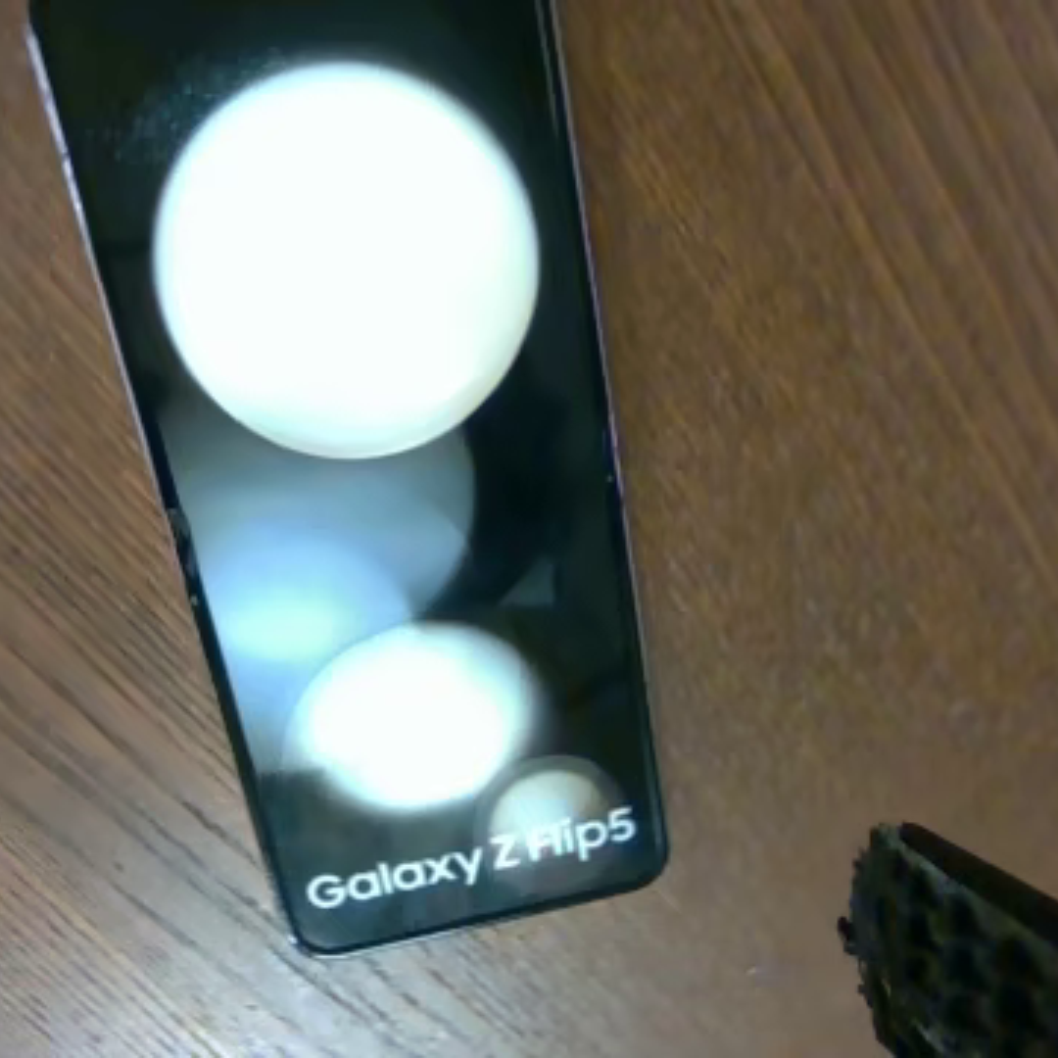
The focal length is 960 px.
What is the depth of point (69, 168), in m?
0.135
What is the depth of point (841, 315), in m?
0.159
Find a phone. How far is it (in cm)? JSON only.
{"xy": [318, 157], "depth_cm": 13.7}
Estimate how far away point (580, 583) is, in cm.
15.8
